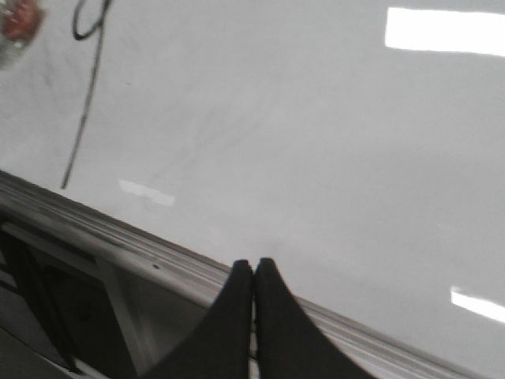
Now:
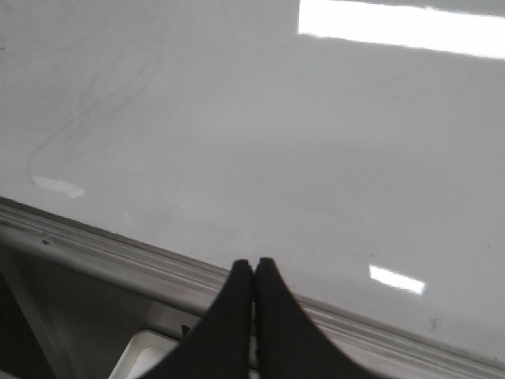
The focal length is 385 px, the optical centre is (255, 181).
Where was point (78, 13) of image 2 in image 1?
[198, 53]
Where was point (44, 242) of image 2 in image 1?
[155, 266]
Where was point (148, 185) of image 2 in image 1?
[255, 219]
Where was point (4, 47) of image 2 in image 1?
[130, 83]
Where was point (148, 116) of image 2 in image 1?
[258, 151]
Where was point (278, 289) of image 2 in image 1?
on the gripper
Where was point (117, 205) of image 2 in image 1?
[224, 236]
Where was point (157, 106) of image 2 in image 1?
[267, 142]
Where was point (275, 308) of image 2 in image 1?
on the gripper
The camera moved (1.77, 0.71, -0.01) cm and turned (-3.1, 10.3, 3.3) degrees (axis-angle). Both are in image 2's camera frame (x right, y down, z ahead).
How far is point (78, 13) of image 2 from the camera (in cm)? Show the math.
Match in image 1: (198, 53)
Lens distortion: small
Corrected for the turn = (198, 53) rotated by (3.1, -10.3, -3.3) degrees = (114, 29)
Disparity in x = 114 - 78 = 36 px
Pixels from centre = 114 - 255 = -141 px
Depth = (focal length · move right - pixels from centre · move ahead) / disparity = (385 · 1.77 - (-141) · (-0.01)) / 36 = (681.45 - 1.41) / 36 = 680.04 / 36 = 18.9 cm
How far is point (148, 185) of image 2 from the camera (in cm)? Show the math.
Match in image 1: (255, 219)
Lens distortion: small
Corrected for the turn = (255, 219) rotated by (3.1, -10.3, -3.3) degrees = (187, 200)
Disparity in x = 187 - 148 = 39 px
Pixels from centre = 187 - 255 = -68 px
Depth = (focal length · move right - pixels from centre · move ahead) / disparity = (385 · 1.77 - (-68) · (-0.01)) / 39 = (681.45 - 0.68) / 39 = 680.77 / 39 = 17.5 cm
